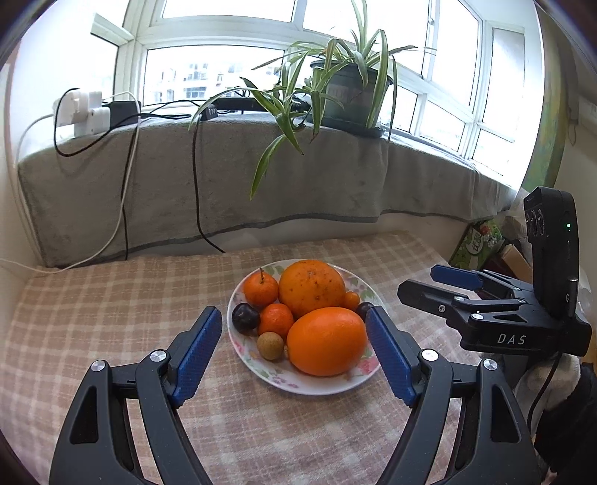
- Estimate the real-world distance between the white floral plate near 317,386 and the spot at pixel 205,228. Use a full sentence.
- The Euclidean distance from the white floral plate near 317,386 to the spot at pixel 205,228 measures 27.2 cm.
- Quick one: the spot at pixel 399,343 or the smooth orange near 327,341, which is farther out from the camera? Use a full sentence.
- Between the smooth orange near 327,341 and the spot at pixel 399,343, the one lying at greater depth is the smooth orange near 327,341.
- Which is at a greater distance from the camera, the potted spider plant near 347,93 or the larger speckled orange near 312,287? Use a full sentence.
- Of the potted spider plant near 347,93 and the larger speckled orange near 312,287, the one farther from the camera is the potted spider plant.
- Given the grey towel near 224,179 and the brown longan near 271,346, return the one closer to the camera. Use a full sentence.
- Weighing the grey towel near 224,179 against the brown longan near 271,346 for camera distance, the nearer is the brown longan.
